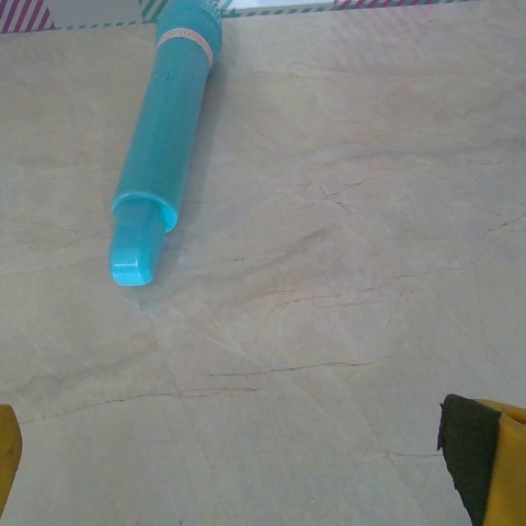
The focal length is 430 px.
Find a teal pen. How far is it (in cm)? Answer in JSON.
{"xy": [167, 122], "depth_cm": 22.4}
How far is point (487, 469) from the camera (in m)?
0.079
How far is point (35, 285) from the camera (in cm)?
20.6
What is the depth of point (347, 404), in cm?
15.8
